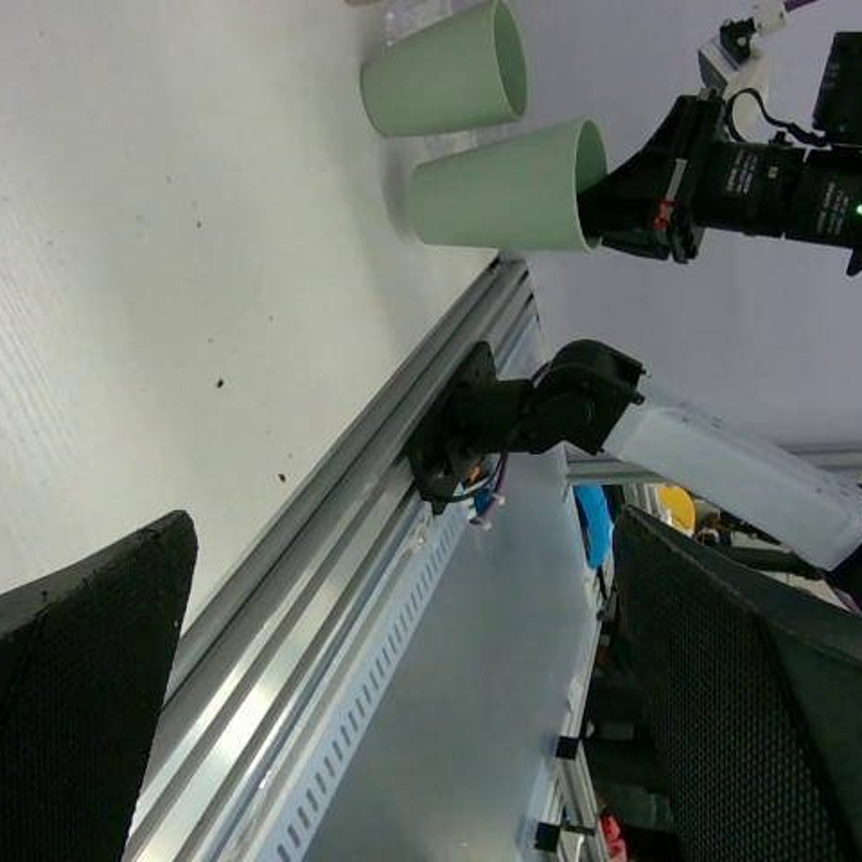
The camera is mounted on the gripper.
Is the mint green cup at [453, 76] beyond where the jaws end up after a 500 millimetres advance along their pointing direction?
no
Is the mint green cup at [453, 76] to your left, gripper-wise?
no
